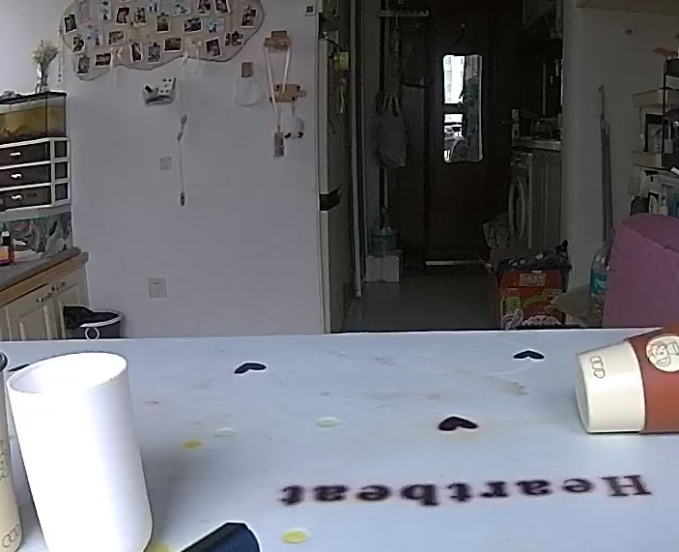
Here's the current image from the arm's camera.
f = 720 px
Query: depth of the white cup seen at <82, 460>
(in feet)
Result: 1.0 feet
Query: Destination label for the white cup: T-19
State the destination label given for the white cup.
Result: The destination label for the white cup is T-19.
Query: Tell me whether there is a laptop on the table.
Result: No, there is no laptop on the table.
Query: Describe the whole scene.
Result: A pale tabletop with dark hearts and the word Heartbeat, which appears upside down, fills the foreground, with a white cup on the left and a cream and brown cup lying on its side on the right. Behind it is a white wall with a display of small photos, drawers on the left, and a dim passage leading to a dark door with a bright pane.
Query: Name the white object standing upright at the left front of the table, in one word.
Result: Cup
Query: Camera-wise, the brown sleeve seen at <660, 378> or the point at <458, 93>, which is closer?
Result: the brown sleeve seen at <660, 378>
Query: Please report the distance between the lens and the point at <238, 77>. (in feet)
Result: 9.1 feet
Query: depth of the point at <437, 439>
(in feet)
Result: 1.5 feet
